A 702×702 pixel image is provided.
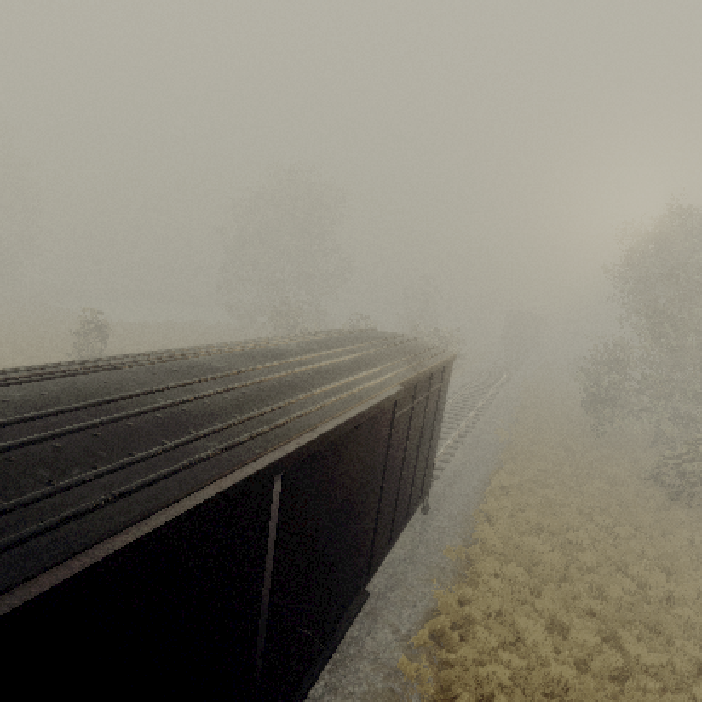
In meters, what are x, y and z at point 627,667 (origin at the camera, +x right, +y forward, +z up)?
(5.55, 10.11, -6.32)

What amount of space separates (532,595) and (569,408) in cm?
2461

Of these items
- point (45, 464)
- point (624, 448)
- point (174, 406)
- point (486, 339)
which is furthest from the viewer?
point (486, 339)

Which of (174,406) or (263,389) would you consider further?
(263,389)

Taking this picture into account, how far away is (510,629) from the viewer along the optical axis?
35.5ft

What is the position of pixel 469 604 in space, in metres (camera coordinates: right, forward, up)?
(2.74, 11.84, -5.83)

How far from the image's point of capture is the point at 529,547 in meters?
14.6

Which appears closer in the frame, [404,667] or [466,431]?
[404,667]

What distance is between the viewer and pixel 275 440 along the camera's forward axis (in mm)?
4734

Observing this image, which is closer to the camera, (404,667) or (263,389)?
(263,389)

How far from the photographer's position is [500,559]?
13555mm

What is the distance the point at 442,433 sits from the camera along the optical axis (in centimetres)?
2420

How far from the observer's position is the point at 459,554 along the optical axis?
43.9 ft

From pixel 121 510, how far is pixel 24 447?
2.86ft

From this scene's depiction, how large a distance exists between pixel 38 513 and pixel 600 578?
1407cm

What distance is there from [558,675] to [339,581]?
5.29 meters

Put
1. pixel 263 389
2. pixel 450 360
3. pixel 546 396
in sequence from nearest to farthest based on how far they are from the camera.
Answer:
pixel 263 389
pixel 450 360
pixel 546 396

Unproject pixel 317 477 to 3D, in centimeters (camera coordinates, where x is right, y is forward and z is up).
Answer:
(-35, 572, -138)

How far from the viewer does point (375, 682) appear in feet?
27.6
